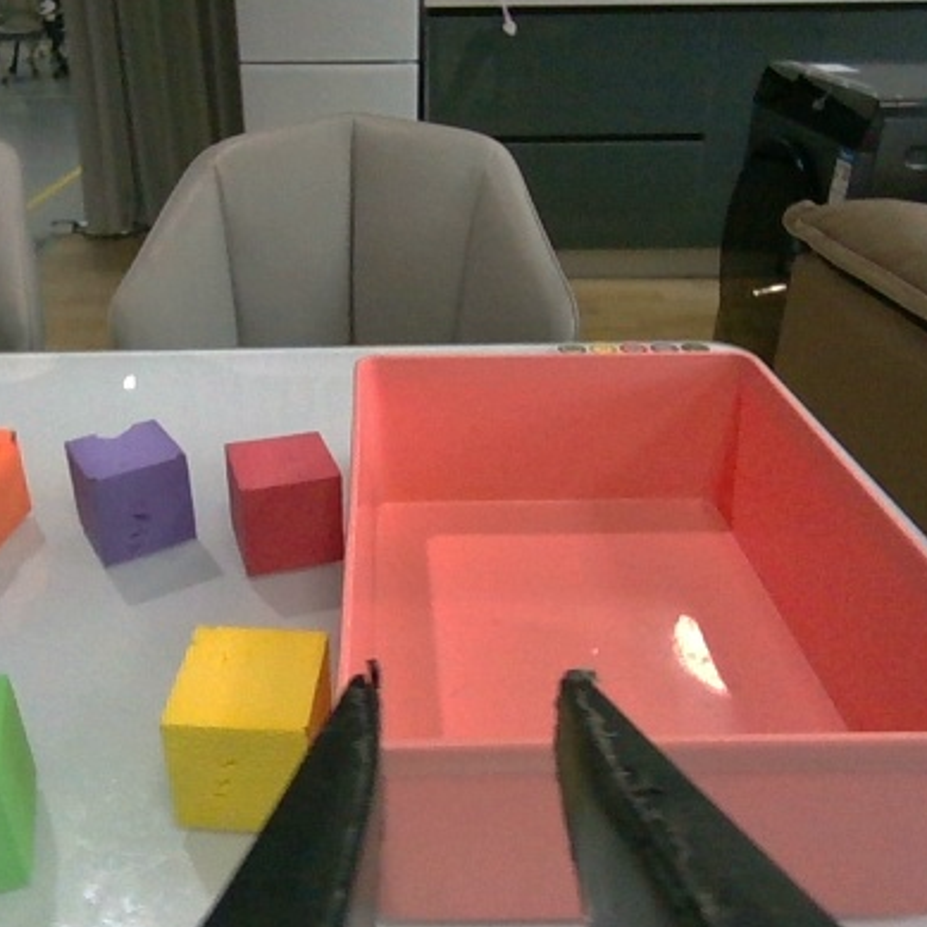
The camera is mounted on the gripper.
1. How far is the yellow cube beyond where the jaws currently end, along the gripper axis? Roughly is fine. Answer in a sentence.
For the fingertips to be even with the yellow cube, the arm must advance 21 cm.
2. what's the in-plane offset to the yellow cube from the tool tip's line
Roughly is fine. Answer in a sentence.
Lining the jaws up with the yellow cube requires a translation of 5 cm to the left and 20 cm down.
